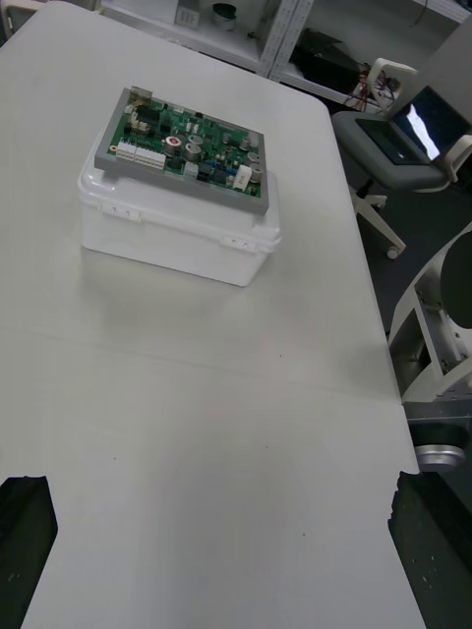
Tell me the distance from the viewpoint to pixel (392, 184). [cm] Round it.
It's about 157 centimetres away.
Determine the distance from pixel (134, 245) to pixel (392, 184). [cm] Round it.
I'd say 140 centimetres.
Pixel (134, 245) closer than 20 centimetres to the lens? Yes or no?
No
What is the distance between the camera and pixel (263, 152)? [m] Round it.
Around 0.51 metres.
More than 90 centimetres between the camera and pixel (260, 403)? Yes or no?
No
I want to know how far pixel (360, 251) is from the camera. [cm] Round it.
Its depth is about 72 centimetres.
